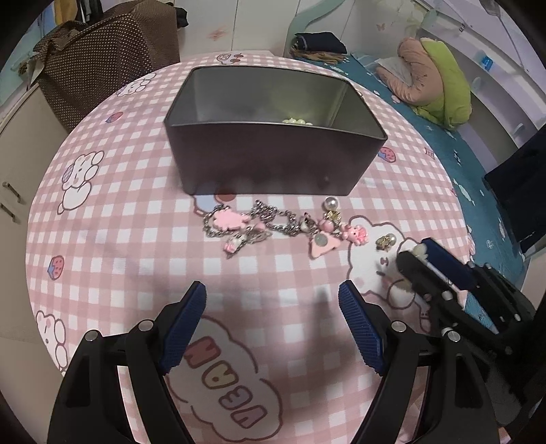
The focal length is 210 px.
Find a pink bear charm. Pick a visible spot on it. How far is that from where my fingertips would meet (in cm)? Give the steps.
Where the fingertips would meet: at (273, 284), depth ~ 13.1 cm
Pink bear charm: at (226, 219), depth ~ 14.5 cm
Ahead = object depth - fingertip depth = 14.5 - 13.1 = 1.4 cm
Right of the fingertips ~ -3.3 cm
Down from the fingertips ~ -4.1 cm
Total distance = sqrt(ahead**2 + right**2 + down**2) = sqrt(1.4**2 + (-3.3)**2 + (-4.1)**2) = 5.4 cm
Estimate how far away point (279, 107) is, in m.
0.187
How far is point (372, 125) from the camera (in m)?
0.134
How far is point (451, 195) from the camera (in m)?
0.215
